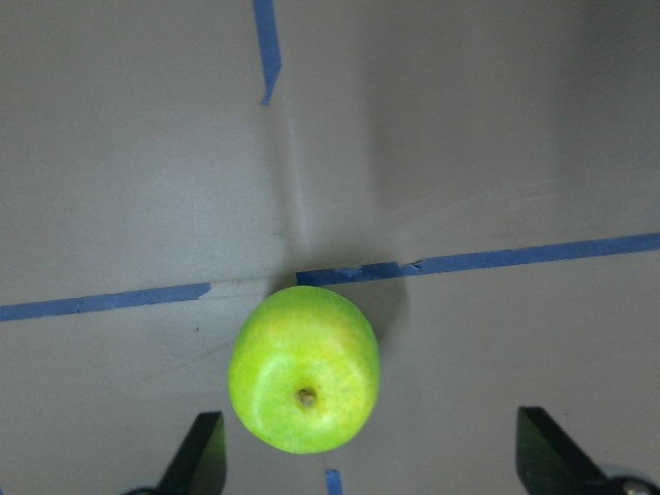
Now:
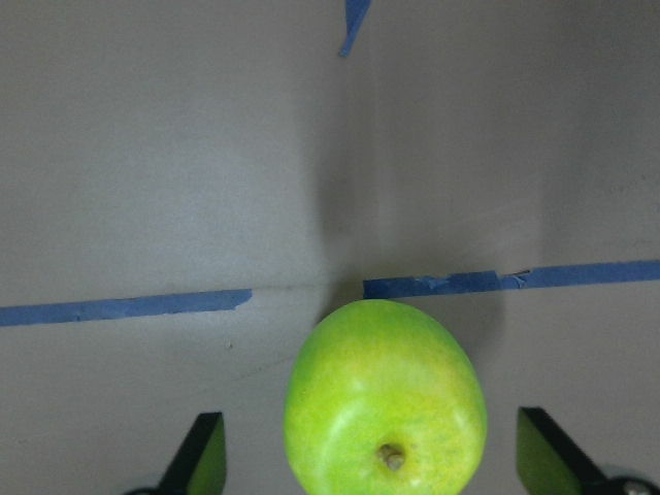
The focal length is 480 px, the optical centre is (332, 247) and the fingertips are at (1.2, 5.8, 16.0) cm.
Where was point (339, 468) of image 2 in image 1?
[267, 406]
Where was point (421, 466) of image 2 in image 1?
[326, 403]
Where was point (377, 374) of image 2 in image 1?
[289, 334]
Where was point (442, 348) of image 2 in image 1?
[342, 316]
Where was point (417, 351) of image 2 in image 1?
[318, 316]
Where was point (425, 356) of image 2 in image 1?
[324, 320]
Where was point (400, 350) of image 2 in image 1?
[306, 316]
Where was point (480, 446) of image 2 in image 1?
[369, 386]
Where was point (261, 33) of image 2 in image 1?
[203, 90]
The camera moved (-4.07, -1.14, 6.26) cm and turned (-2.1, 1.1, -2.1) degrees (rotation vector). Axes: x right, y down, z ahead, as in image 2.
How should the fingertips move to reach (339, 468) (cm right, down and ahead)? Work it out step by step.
In image 1: (267, 406)
Lens distortion: small
With the camera's turn undone = (267, 406) rotated by (2.1, -1.1, 2.1) degrees = (253, 385)
Shift in x = 253 − 339 = -86 px
Pixels from centre = 253 − 332 = -79 px
Depth = (focal length × move right − pixels from centre × move ahead) ÷ shift = (480 × (-4.07) − (-79) × 6.26) ÷ (-86) = (-1953.6 − (-494.54)) ÷ (-86) = -1459.06 ÷ (-86) = 17.0 cm
Right of the camera = (x − centre x) × depth ÷ focal length = (339 − 332) × 17.0 ÷ 480 = 0.2 cm
Down from the camera = (y − centre y) × depth ÷ focal length = (468 − 247) × 17.0 ÷ 480 = 7.8 cm
Offset = (right, down, depth) − fingertips = (0.2, 7.8, 17.0) − (1.2, 5.8, 16.0) = (-1.0, 2.0, 1.0) cm
If I closed now, would that point be between the fingertips? no
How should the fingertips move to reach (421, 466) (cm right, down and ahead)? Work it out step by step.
In image 1: (326, 403)
Lens distortion: small
With the camera's turn undone = (326, 403) rotated by (2.1, -1.1, 2.1) degrees = (312, 383)
Shift in x = 312 − 421 = -109 px
Pixels from centre = 312 − 332 = -20 px
Depth = (focal length × move right − pixels from centre × move ahead) ÷ shift = (480 × (-4.07) − (-20) × 6.26) ÷ (-109) = (-1953.6 − (-125.2)) ÷ (-109) = -1828.4 ÷ (-109) = 16.8 cm
Right of the camera = (x − centre x) × depth ÷ focal length = (421 − 332) × 16.8 ÷ 480 = 3.1 cm
Down from the camera = (y − centre y) × depth ÷ focal length = (466 − 247) × 16.8 ÷ 480 = 7.7 cm
Offset = (right, down, depth) − fingertips = (3.1, 7.7, 16.8) − (1.2, 5.8, 16.0) = (1.9, 1.9, 0.8) cm
If I closed now, would that point be between the fingertips? no
